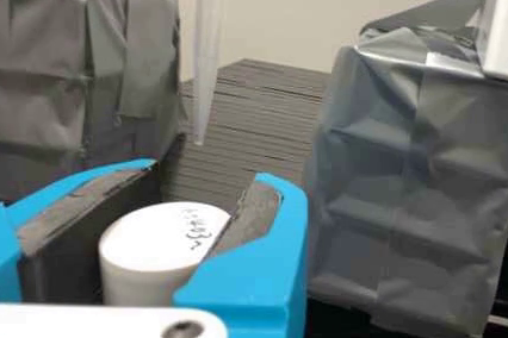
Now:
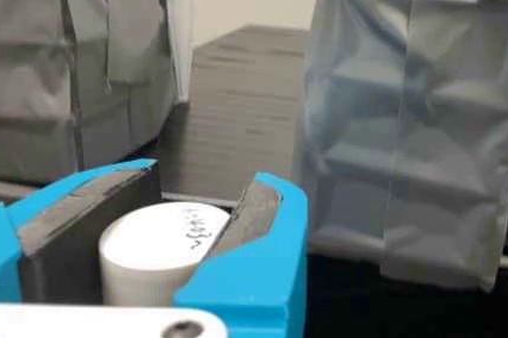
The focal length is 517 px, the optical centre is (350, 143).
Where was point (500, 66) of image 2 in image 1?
[500, 138]
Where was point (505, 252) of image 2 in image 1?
[492, 312]
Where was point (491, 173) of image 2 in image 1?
[485, 236]
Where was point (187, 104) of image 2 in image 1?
[186, 135]
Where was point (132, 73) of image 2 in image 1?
[141, 108]
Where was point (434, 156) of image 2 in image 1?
[433, 216]
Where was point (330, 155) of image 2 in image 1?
[334, 206]
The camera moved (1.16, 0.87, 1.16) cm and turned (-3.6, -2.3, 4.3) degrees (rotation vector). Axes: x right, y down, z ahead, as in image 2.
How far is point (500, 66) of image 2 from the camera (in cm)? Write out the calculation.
In image 1: (500, 138)
Lens distortion: small
With the camera's turn undone = (500, 138) rotated by (3.6, 2.3, -4.3) degrees = (521, 93)
Parallax in y = 93 − 66 = 27 px
Pixels from centre = 93 − 143 = -50 px
Depth = (focal length × move down − pixels from centre × move ahead) ÷ parallax = (517 × 0.87 − (-50) × 1.16) ÷ 27 = (449.79 − (-58)) ÷ 27 = 507.79 ÷ 27 = 18.8 cm
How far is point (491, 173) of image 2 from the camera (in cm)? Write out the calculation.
In image 1: (485, 236)
Lens distortion: small
With the camera's turn undone = (485, 236) rotated by (3.6, 2.3, -4.3) degrees = (512, 193)
Parallax in x = 512 − 491 = 21 px
Pixels from centre = 512 − 350 = 162 px
Depth = (focal length × move right − pixels from centre × move ahead) ÷ parallax = (517 × 1.16 − 162 × 1.16) ÷ 21 = (599.72 − 187.92) ÷ 21 = 411.8 ÷ 21 = 19.6 cm
